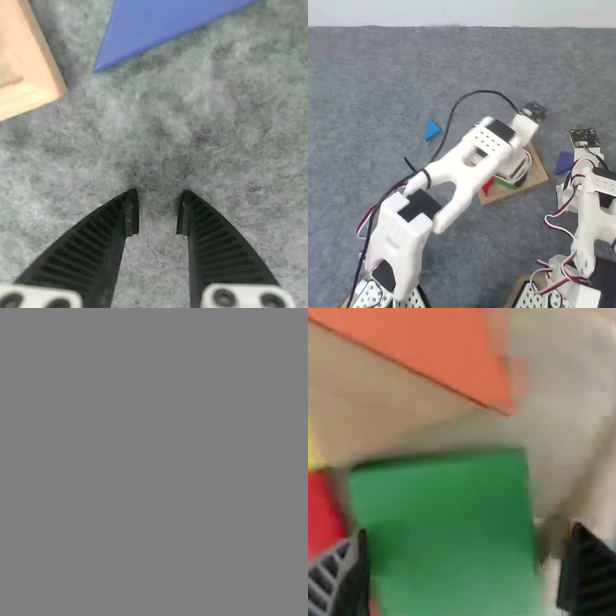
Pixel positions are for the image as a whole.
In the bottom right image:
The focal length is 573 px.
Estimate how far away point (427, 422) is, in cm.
11.4
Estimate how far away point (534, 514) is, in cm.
12.8
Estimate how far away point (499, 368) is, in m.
0.112
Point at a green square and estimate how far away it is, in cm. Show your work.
Location: (447, 559)
Opposite edges: (368, 546), (536, 531)
Size in pixels = √((536 - 368)² + (546 - 531)²) = 169 px
True size ≈ 3.5 cm
Distance = focal length × true size / size in pixels = 573 × 3.5 / 169 = 11.9 cm
